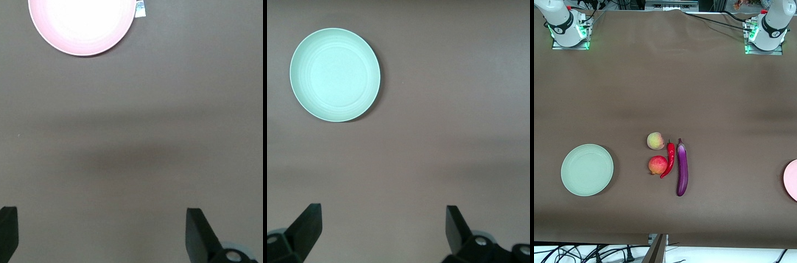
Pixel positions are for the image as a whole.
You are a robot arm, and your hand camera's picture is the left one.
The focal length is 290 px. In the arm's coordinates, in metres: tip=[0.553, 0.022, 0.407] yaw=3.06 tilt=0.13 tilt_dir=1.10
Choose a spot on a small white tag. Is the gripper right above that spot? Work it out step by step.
Small white tag: pixel (140, 7)
Spot straight below the gripper: (125, 94)
Gap right in the image ≈ 0.030 m
Gap up in the image ≈ 0.165 m
Image right, in the arm's axes = (cos(yaw), sin(yaw)) = (cos(3.06), sin(3.06)) = (-0.997, 0.082)
Image up, in the arm's axes = (-sin(yaw), cos(yaw)) = (-0.082, -0.997)
Move = gap right · image right + gap up · image up = 0.030 · (-0.997, 0.082) + 0.165 · (-0.082, -0.997) = (-0.043, -0.162) m
Target = tip + move = (0.553, 0.022) + (-0.043, -0.162) = (0.510, -0.140) m
Length of the move = √((-0.043)² + (-0.162)²) = 0.168 m
Lined up (within 0.02 m)? 0.168 ≥ 0.02, so no
